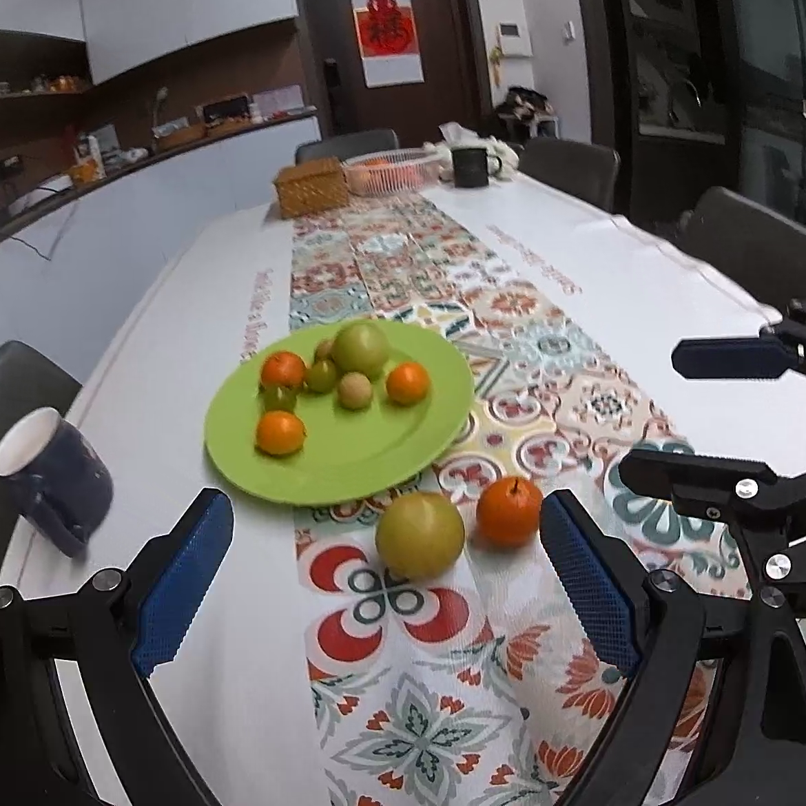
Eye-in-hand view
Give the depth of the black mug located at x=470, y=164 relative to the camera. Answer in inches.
34.5 inches
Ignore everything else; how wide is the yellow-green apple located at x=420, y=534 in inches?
1.9 inches
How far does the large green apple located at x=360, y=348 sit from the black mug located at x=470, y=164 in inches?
29.1 inches
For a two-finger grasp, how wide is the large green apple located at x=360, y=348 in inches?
1.9 inches
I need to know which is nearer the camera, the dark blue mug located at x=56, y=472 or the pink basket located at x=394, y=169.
The dark blue mug
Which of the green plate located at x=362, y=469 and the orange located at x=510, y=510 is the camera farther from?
The green plate
